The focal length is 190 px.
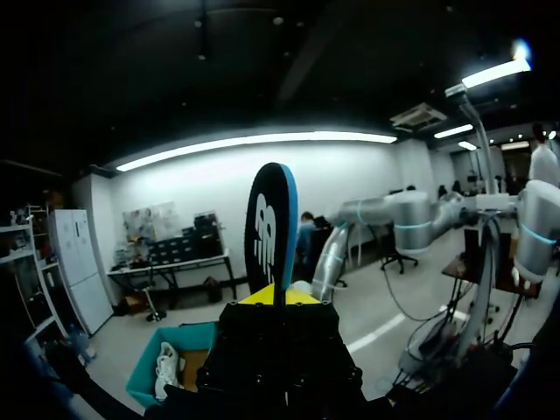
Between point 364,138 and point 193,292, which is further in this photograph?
point 364,138

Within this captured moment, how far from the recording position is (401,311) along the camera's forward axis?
146.5cm

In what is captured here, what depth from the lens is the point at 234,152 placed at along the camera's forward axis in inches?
123.93

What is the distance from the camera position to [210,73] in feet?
6.056

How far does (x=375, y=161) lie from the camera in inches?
154.07

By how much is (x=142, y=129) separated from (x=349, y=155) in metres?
4.231

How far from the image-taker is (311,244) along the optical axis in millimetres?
2320

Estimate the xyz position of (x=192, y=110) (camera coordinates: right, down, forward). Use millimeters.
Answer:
(-1538, -1827, 2609)

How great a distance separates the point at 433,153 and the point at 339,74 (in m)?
4.971

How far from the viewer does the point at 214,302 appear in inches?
100.78

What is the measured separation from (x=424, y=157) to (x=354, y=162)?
241.7 centimetres

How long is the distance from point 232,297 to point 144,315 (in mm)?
1586

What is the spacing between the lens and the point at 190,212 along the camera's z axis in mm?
2921

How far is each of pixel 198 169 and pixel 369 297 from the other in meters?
3.343

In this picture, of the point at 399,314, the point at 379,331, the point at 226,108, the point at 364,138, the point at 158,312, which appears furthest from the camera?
the point at 364,138

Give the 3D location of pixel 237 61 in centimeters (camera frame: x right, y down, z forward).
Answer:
(-56.0, -199.4, 174.6)

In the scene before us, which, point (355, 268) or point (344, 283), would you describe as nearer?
point (344, 283)

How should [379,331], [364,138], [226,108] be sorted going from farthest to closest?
1. [364,138]
2. [226,108]
3. [379,331]

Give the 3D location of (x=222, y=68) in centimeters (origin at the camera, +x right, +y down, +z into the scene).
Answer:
(-78.1, -197.0, 182.6)

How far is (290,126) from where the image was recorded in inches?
120.79

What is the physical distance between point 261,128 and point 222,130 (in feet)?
2.174

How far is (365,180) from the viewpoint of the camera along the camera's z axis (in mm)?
3796

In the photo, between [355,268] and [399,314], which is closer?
[399,314]
